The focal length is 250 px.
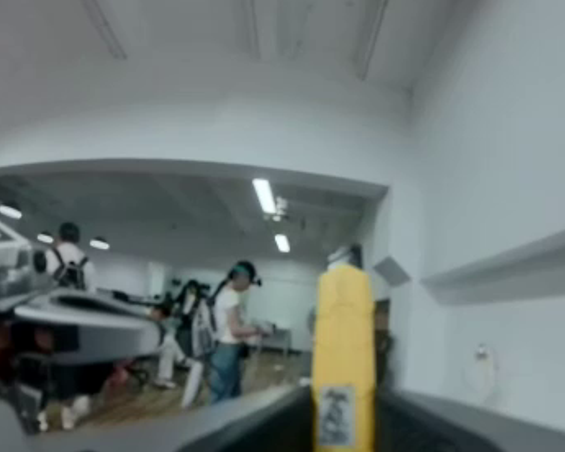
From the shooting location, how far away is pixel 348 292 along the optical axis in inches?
4.44

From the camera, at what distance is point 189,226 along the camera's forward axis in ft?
23.509

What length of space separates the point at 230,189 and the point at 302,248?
9.898ft

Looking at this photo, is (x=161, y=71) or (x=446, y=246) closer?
(x=446, y=246)

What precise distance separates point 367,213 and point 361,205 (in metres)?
0.428

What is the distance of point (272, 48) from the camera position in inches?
77.52

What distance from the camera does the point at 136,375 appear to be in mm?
2930

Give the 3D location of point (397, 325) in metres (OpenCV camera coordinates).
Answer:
(0.735, 0.641, 1.390)

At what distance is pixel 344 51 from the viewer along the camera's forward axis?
78.22 inches

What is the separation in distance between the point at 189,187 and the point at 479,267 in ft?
15.798

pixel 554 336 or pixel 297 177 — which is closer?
pixel 554 336

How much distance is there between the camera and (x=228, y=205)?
534.9 centimetres

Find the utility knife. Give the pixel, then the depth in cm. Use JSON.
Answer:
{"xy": [339, 398], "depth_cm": 8.8}

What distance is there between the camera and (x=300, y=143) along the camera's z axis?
175.3cm

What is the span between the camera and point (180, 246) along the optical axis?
707.0 centimetres

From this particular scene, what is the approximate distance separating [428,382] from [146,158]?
243.7 cm

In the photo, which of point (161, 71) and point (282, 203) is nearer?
point (161, 71)

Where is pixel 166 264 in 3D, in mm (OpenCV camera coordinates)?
(-3471, 1048, 7198)
